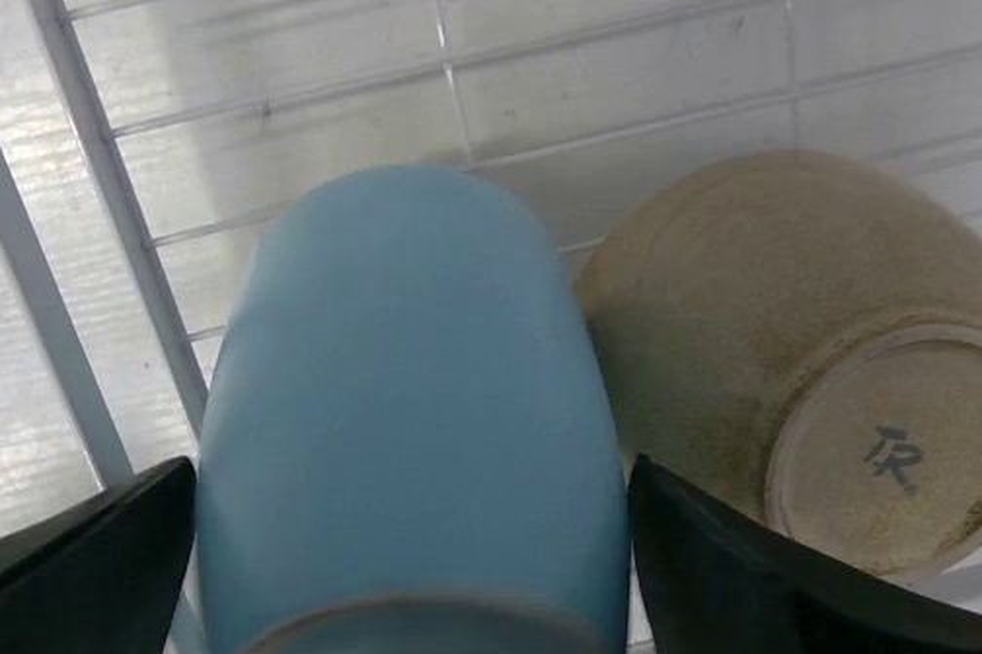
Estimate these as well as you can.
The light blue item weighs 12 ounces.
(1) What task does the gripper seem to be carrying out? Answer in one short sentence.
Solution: It seems to be picking up or placing a piece of crockery on a wire rack.
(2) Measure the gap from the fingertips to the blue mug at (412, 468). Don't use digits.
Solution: thirty-six millimetres
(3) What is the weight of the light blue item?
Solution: 12 ounces
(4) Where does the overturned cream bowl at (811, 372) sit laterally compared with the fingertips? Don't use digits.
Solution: right: seventy-seven millimetres
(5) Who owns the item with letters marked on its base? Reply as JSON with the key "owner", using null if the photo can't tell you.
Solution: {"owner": null}
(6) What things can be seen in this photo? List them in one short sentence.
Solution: There is a light blue cup-like item, an upturned tan bowl or cup, a white wire rack and two dark gripper fingers.
